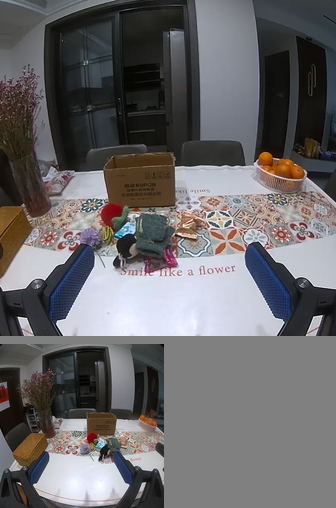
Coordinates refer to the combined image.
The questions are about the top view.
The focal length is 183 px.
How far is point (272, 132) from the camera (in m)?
2.891
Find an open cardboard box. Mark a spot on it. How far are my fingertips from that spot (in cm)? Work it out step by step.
Where the fingertips would meet: at (170, 241), depth ~ 12.9 cm
Open cardboard box: at (141, 179), depth ~ 57.1 cm
Forward = object depth - fingertip depth = 57.1 - 12.9 = 44.2 cm
Right of the fingertips ~ -8.8 cm
Down from the fingertips ~ -7.3 cm
Total distance = sqrt(forward**2 + right**2 + down**2) = sqrt(44.2**2 + (-8.8)**2 + (-7.3)**2) = 45.7 cm
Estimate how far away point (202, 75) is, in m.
1.364
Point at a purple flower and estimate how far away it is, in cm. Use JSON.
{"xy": [90, 235], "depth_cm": 43.5}
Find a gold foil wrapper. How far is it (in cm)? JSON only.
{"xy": [188, 225], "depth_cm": 49.3}
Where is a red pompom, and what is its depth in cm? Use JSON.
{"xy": [110, 212], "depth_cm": 50.8}
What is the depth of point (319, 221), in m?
0.488
